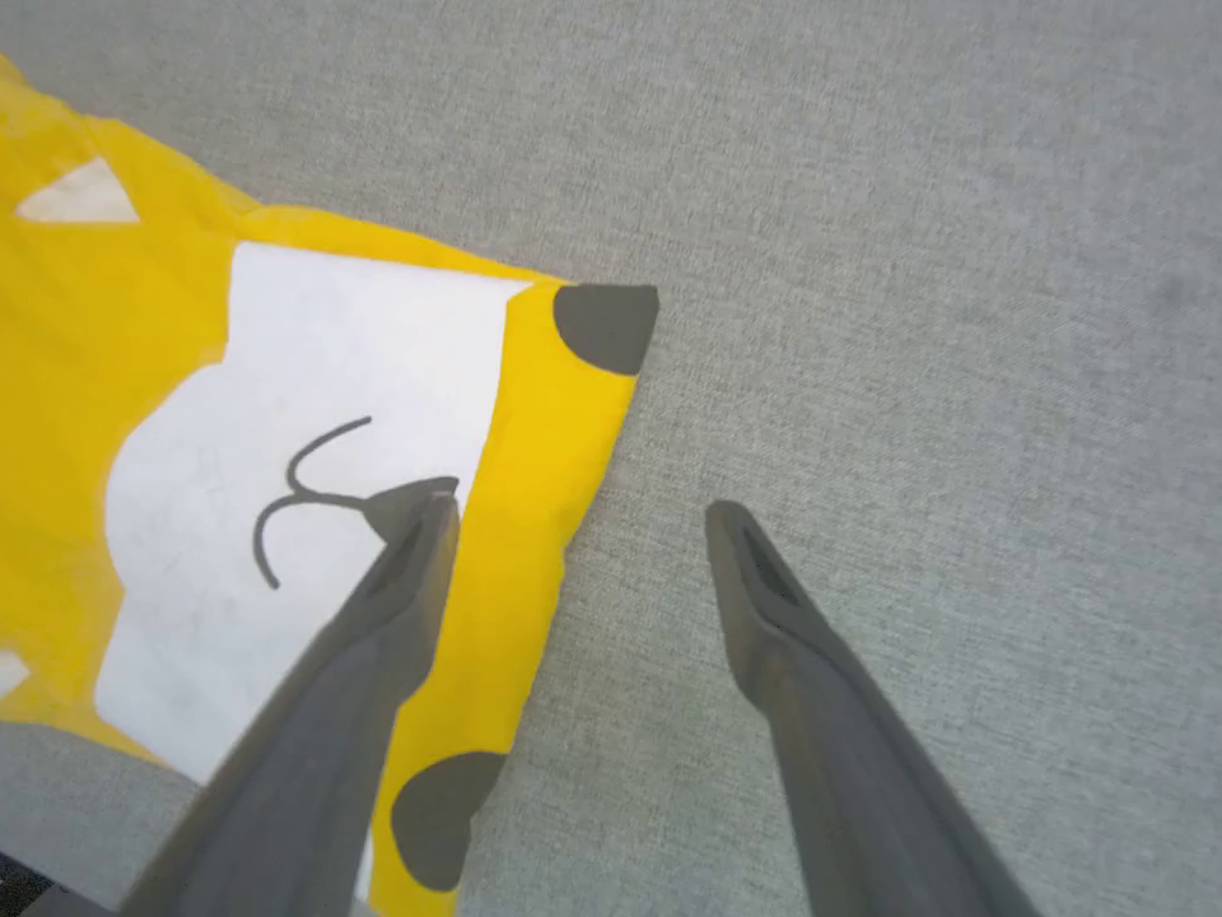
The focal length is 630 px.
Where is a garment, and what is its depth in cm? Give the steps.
Pixel: (119, 386)
Endpoints: (33, 721), (225, 186)
Size in the image = √((225 - 33)² + (721 - 186)²) = 568 px
True size ≈ 14.9 cm
Distance = focal length × true size / size in the image = 630 × 14.9 / 568 = 16.5 cm
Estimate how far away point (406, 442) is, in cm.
14.6
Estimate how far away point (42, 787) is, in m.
0.170
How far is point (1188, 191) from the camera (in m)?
0.156
